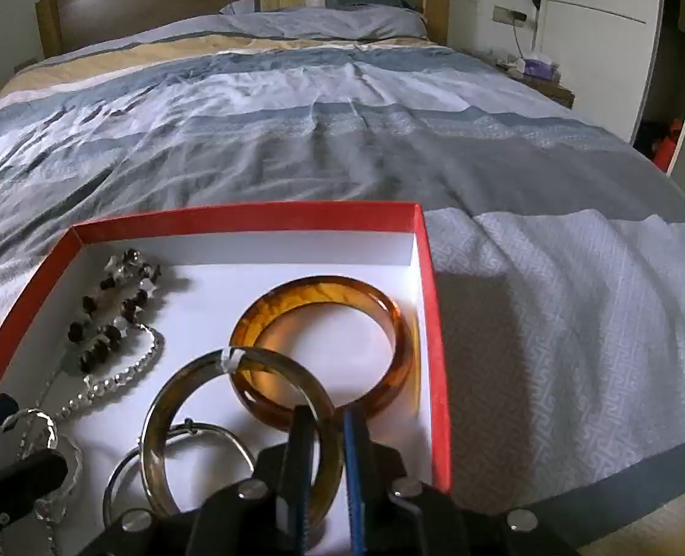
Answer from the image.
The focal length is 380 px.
**Question:** Determine whether the spot at (124, 104) is positioned farther from the camera than the spot at (186, 47). True or false?
**Answer:** False.

**Question:** Based on this photo, what's the distance between the spot at (228, 212) and the spot at (124, 104)? Give it in centimetres.
**Answer:** 58.7 centimeters.

**Question:** need distance the spot at (435, 258) to the spot at (186, 47)
Give it in centimetres.
**Answer:** 119.4 centimeters.

**Question:** What is the depth value of the spot at (228, 212)? Give it in centimetres.
**Answer:** 18.4 centimeters.

**Question:** The spot at (515, 59) — depth? Give it in centimetres.
**Answer:** 144.9 centimeters.

